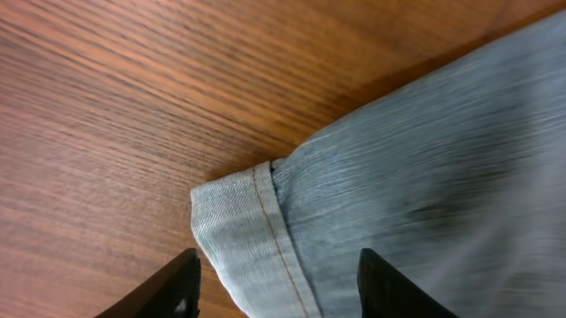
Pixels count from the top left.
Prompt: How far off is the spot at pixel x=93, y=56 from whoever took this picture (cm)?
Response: I'd say 10.1 centimeters.

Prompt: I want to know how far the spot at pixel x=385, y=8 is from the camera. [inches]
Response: About 3.8 inches.

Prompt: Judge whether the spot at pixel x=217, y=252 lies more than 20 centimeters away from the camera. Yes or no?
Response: No

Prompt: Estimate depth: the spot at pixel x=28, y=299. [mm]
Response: I'd say 140 millimeters.

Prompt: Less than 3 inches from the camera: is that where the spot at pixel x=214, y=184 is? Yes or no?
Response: No

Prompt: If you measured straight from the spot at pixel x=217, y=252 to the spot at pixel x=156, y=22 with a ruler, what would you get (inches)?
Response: Somewhere around 3.4 inches.

